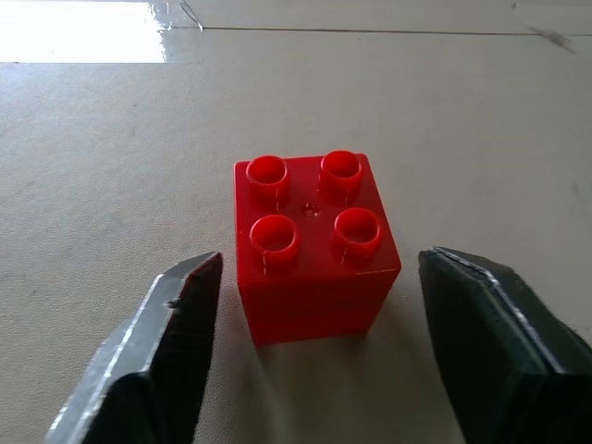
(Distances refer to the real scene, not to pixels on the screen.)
A straight line from the point at (111, 78) to the point at (434, 305) would be 6.2in long.
The estimated depth of the point at (492, 191) from the camera is 5.1in.
The point at (434, 305) appears at a camera distance of 3.5in.
